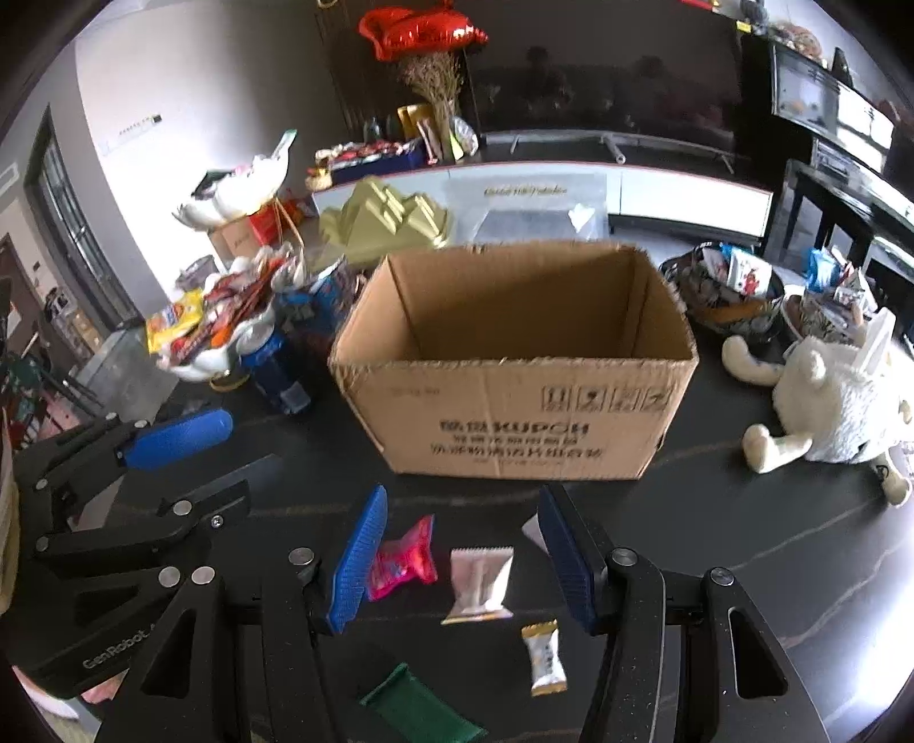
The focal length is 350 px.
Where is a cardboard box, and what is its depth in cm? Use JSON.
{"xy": [514, 412], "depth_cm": 22.2}
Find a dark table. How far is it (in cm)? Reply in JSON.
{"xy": [743, 543], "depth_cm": 22.0}
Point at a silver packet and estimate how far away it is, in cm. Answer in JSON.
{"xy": [478, 583], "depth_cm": 23.8}
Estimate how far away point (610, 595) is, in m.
0.07
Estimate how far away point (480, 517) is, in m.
0.29
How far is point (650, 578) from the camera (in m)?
0.07
